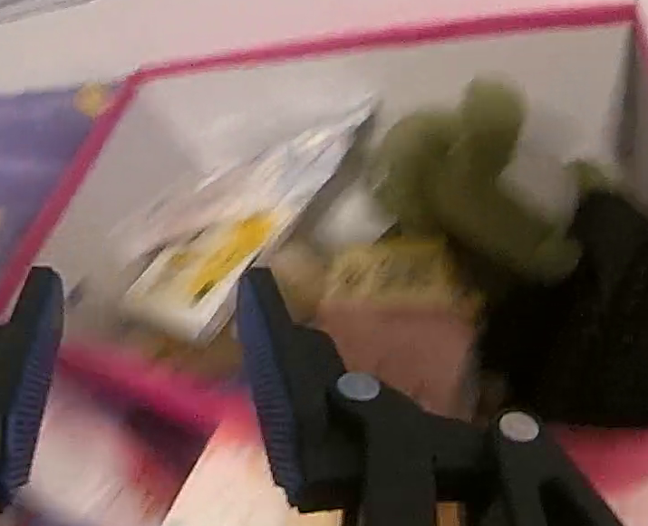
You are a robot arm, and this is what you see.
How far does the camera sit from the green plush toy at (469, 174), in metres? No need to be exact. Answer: 0.21 m.
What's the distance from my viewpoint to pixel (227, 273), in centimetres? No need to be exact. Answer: 25 cm.
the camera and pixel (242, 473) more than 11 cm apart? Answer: Yes.
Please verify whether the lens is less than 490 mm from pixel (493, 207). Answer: Yes.
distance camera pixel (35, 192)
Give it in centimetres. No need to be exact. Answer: 46 cm.
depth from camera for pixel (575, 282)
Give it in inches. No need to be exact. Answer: 7 in.
